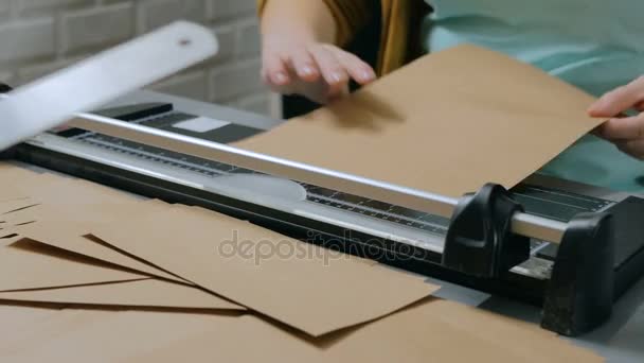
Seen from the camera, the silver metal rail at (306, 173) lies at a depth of 991 mm.
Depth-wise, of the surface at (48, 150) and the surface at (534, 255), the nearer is the surface at (534, 255).
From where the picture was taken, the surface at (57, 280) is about 935 mm away.
